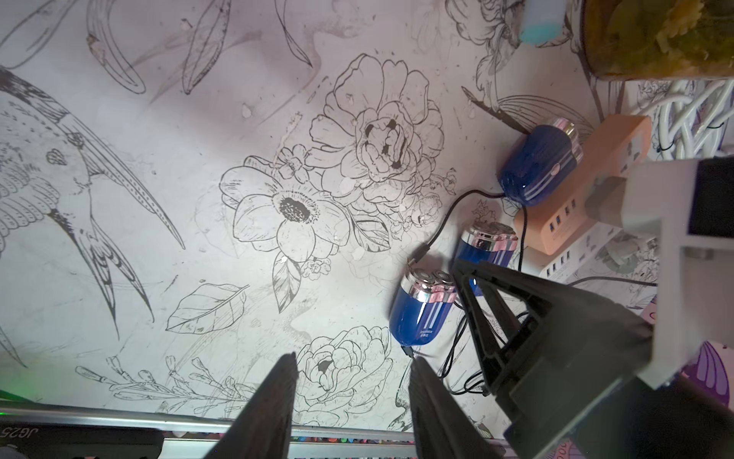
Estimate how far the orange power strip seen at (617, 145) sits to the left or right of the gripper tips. right by 265 mm
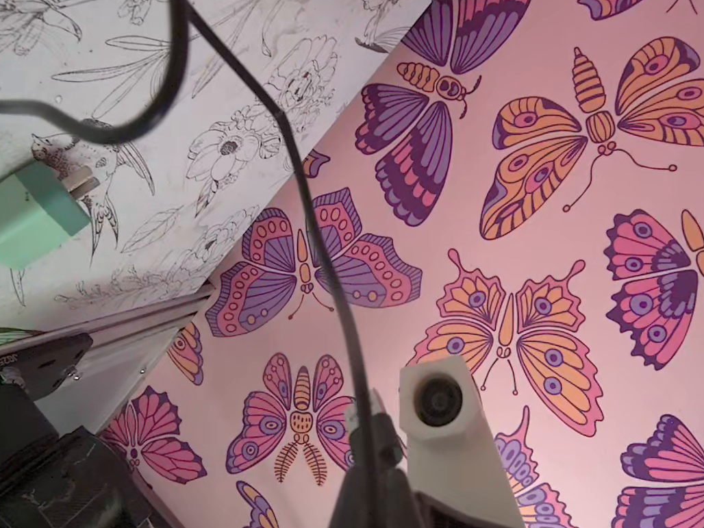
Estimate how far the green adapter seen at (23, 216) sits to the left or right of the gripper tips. left by 180 mm
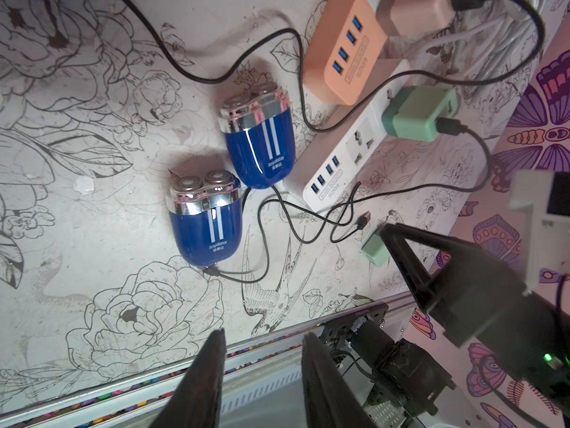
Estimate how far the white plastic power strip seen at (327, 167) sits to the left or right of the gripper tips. right by 60 mm
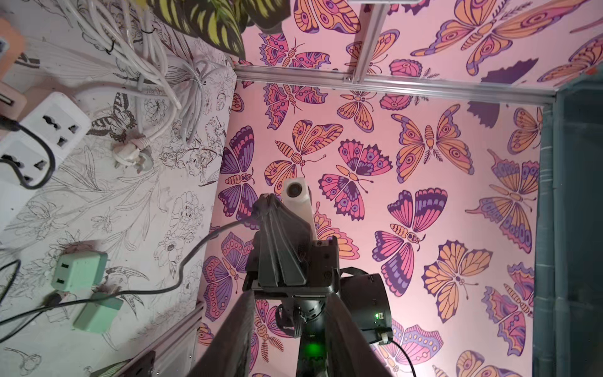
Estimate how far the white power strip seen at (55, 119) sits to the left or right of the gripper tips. left by 255 mm
